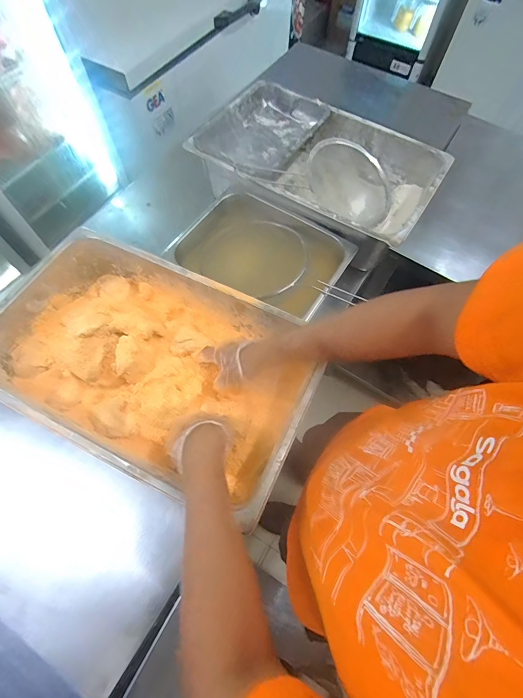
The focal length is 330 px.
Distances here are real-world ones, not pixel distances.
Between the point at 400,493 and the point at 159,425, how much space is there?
40.9cm

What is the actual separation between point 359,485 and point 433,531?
0.294ft

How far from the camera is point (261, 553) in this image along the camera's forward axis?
1215mm

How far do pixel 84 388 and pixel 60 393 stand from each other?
0.04 m

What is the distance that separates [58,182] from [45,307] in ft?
3.18

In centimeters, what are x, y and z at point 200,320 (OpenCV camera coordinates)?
(-12.3, -5.7, 66.0)

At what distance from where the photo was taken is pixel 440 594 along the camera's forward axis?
20.4 cm

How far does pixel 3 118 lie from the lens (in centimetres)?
107.3

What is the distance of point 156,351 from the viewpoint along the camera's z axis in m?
0.60

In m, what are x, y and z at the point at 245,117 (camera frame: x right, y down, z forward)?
(-0.041, -0.578, 0.815)

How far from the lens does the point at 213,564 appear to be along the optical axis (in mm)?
326

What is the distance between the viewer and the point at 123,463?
17.38 inches

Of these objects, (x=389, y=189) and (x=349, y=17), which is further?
(x=349, y=17)

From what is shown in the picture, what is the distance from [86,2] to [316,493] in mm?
2356

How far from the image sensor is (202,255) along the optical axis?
79.7 cm

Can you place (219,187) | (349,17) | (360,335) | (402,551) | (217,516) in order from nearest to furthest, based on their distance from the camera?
(402,551), (217,516), (360,335), (219,187), (349,17)

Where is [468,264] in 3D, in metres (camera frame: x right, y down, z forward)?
(0.503, -0.206, 0.792)

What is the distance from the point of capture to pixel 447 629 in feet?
0.61

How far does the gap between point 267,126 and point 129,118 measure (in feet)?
2.43

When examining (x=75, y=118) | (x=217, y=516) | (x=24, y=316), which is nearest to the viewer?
(x=217, y=516)

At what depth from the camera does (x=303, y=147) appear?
0.87m

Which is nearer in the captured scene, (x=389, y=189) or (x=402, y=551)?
(x=402, y=551)

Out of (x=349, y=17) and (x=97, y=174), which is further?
(x=349, y=17)
